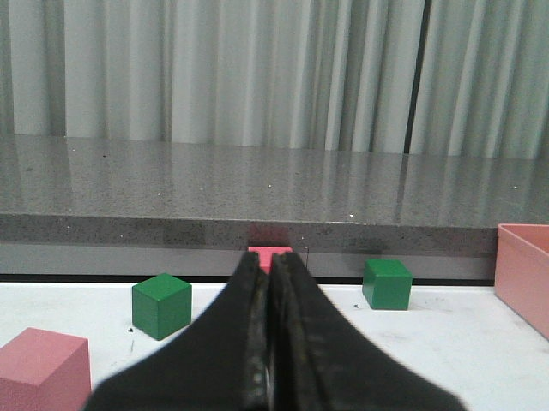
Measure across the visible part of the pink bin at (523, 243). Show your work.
True span ≈ 12.9 cm
Edge pixels: (521, 224), (521, 316)
Span in pixels = 316 - 224 = 92 px
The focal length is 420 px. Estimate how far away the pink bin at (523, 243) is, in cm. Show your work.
Distance from the camera = focal length * true span / span in pixels = 420 * 12.9 / 92 = 58.9 cm
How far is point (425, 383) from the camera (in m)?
0.062
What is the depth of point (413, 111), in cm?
123.1
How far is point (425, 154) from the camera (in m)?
1.239
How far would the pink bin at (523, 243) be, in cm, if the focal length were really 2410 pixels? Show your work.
Distance from the camera = focal length * true span / span in pixels = 2410 * 12.9 / 92 = 337.9 cm
